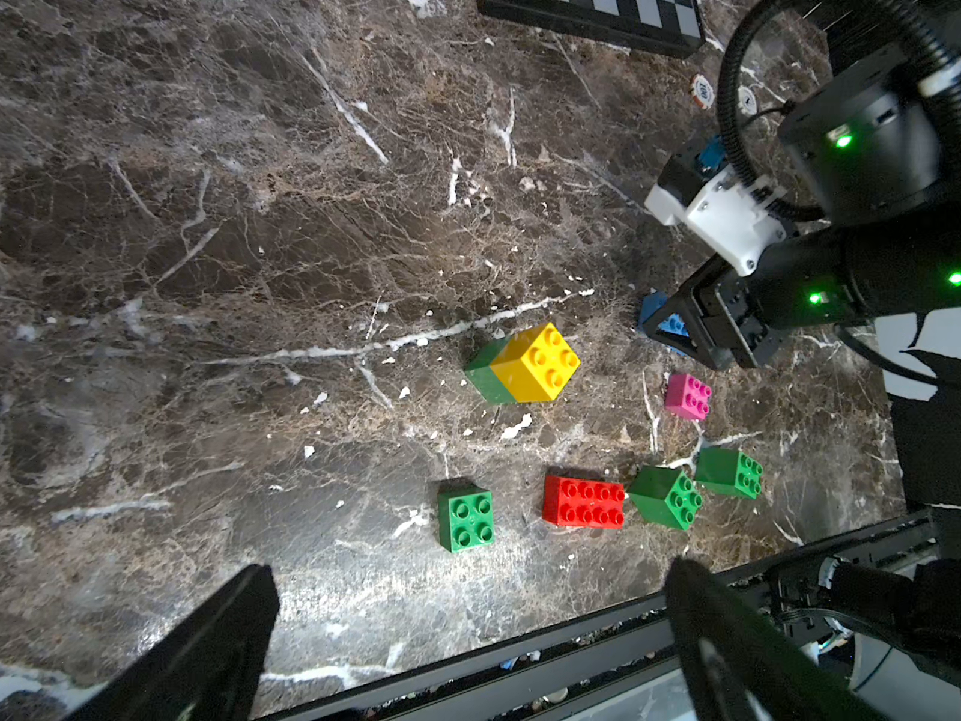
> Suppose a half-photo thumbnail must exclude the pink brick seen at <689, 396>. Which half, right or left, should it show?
Left
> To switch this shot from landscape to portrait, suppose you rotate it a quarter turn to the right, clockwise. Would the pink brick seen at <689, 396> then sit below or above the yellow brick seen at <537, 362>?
Below
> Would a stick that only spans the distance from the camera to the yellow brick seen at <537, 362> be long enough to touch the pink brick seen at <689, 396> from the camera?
No
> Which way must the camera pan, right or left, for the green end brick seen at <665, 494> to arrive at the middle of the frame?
Right
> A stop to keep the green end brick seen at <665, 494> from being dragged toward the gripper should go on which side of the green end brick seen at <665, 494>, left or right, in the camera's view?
Left
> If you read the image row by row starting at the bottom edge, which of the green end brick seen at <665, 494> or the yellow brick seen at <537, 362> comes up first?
The green end brick
